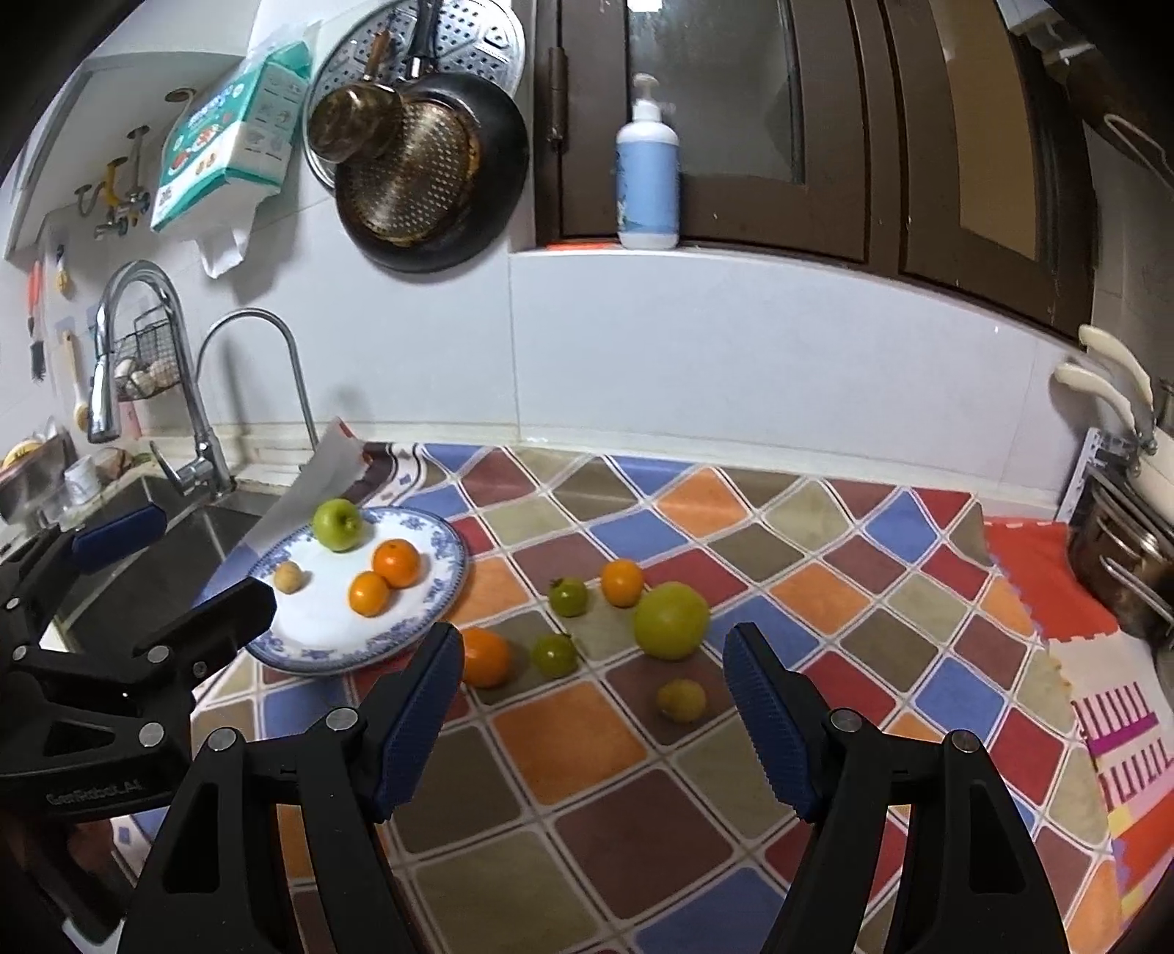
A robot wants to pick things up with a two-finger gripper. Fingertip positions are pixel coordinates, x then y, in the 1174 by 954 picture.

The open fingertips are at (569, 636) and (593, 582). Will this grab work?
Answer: No

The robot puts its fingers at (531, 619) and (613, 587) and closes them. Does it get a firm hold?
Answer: No

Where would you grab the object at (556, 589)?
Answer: [[542, 600], [597, 602]]

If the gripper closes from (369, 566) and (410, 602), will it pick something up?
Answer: Yes

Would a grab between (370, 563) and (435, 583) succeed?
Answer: Yes

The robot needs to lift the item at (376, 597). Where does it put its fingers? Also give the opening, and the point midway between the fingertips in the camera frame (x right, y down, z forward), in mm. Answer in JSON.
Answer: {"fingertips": [[341, 606], [431, 567]], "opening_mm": 83, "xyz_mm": [-166, 66, 333]}

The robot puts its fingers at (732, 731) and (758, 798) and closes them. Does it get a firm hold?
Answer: No

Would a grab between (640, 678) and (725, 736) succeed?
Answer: Yes

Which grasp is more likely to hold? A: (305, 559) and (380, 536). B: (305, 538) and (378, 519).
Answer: B

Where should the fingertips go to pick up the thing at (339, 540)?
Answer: [[302, 541], [380, 525]]

